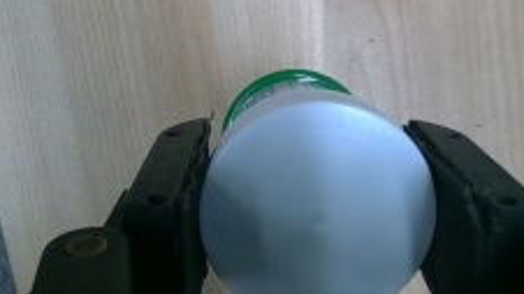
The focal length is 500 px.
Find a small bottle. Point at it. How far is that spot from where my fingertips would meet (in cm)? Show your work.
Where the fingertips would meet: at (302, 165), depth ≈ 11.2 cm
Small bottle: at (316, 202), depth ≈ 8.4 cm
Forward = object depth - fingertip depth = 8.4 - 11.2 = -2.8 cm
Right of the fingertips ≈ 0.0 cm
Down from the fingertips ≈ 0.4 cm
Straight-line distance = √(forward² + right² + down²) = √((-2.8)² + 0.0² + 0.4²) = 2.8 cm
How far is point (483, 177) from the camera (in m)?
0.080
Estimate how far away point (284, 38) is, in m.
0.172
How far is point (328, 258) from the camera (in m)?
0.085
